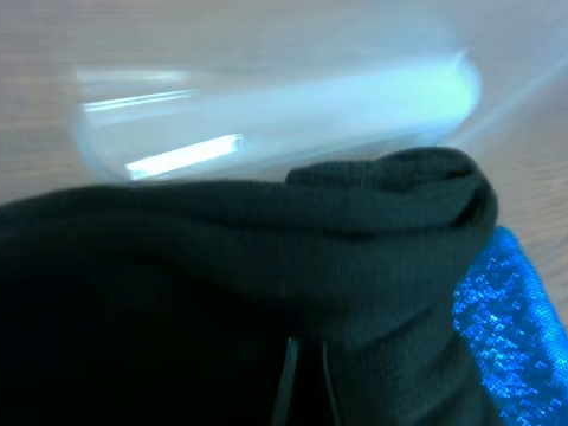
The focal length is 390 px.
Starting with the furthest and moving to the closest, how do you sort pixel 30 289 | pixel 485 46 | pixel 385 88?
pixel 485 46
pixel 385 88
pixel 30 289

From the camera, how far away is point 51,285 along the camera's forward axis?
0.136 m

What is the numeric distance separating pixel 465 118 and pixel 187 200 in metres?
0.177

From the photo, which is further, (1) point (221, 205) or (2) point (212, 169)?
(2) point (212, 169)

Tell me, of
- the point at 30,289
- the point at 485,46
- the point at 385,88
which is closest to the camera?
the point at 30,289

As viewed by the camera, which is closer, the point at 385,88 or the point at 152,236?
the point at 152,236

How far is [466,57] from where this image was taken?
0.810ft

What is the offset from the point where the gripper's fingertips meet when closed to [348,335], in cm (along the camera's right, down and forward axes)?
(1.7, 0.6, 2.9)

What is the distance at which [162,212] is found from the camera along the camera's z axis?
147 millimetres

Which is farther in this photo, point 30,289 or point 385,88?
point 385,88

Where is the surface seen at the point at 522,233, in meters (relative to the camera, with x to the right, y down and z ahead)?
(0.138, 0.012, 0.214)

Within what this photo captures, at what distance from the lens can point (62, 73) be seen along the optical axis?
168 millimetres

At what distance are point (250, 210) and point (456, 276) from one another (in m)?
0.083

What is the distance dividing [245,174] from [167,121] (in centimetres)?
4.2

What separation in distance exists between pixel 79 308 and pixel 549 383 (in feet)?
0.564

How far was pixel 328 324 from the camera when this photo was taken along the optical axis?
0.408ft

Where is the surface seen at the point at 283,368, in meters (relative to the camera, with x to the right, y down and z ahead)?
(0.000, 0.030, 0.074)

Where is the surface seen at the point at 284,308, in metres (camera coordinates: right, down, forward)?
(0.000, 0.032, 0.128)

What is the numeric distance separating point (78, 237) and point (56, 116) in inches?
2.25

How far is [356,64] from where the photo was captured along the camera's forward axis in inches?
8.55

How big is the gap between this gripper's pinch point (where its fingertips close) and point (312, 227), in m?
0.052

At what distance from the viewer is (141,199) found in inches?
5.89

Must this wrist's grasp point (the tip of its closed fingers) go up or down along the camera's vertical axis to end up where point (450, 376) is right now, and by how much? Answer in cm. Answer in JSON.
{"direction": "down", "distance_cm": 2.5}

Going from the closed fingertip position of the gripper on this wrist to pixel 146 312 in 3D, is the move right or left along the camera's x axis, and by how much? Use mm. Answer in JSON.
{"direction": "left", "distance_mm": 53}

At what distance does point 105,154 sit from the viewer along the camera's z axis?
0.164m

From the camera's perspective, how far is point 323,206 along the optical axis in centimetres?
14.0

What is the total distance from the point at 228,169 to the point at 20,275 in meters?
0.087
